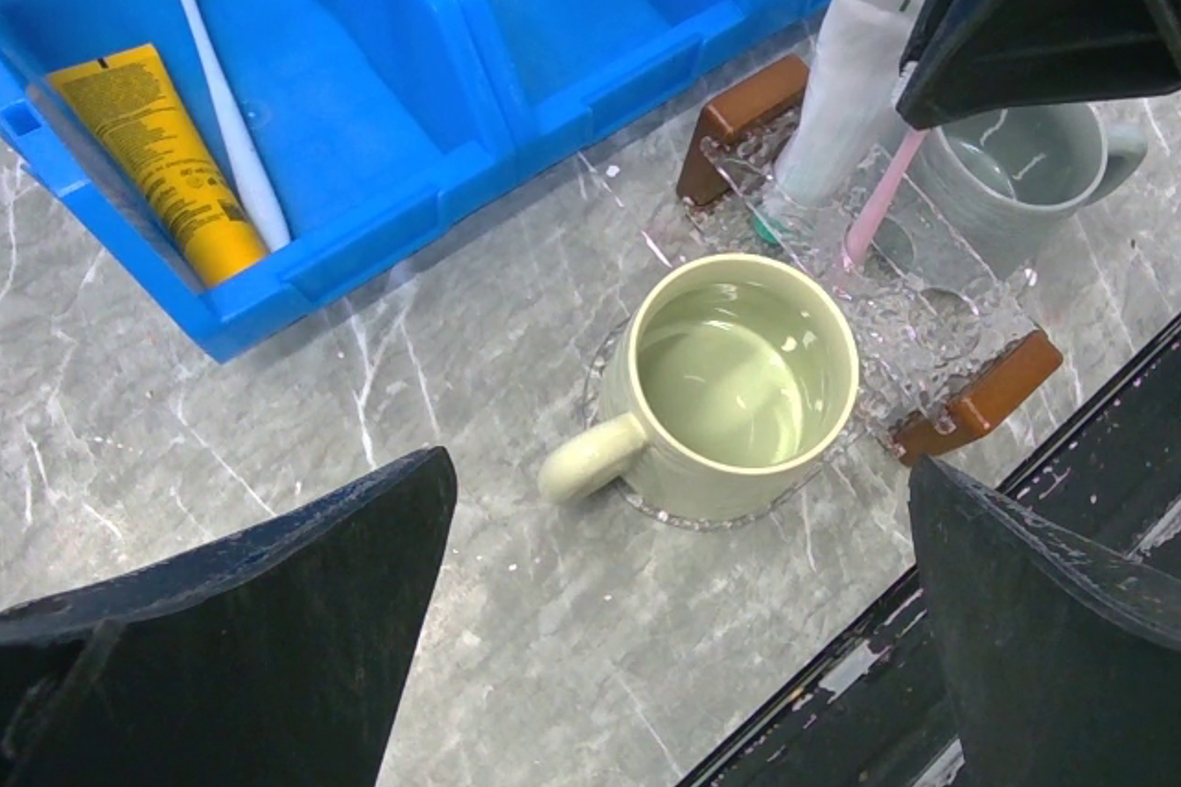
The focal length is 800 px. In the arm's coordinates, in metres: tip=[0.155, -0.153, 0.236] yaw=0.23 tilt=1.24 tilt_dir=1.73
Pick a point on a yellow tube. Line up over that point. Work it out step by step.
Yellow tube: pixel (118, 91)
Spot straight below the gripper: (587, 583)
Gap right in the image ≈ -0.232 m
Gap up in the image ≈ 0.210 m
Image right, in the arm's axes = (cos(yaw), sin(yaw)) = (cos(0.23), sin(0.23)) = (0.974, 0.228)
Image up, in the arm's axes = (-sin(yaw), cos(yaw)) = (-0.228, 0.974)
Move = gap right × image right + gap up × image up = -0.232 × (0.974, 0.228) + 0.210 × (-0.228, 0.974) = (-0.274, 0.152) m
Target = tip + move = (0.155, -0.153) + (-0.274, 0.152) = (-0.119, -0.001) m
Length of the move = √((-0.274)² + 0.152²) = 0.313 m
Already lined up (within 0.02 m)? 0.313 ≥ 0.02, so no
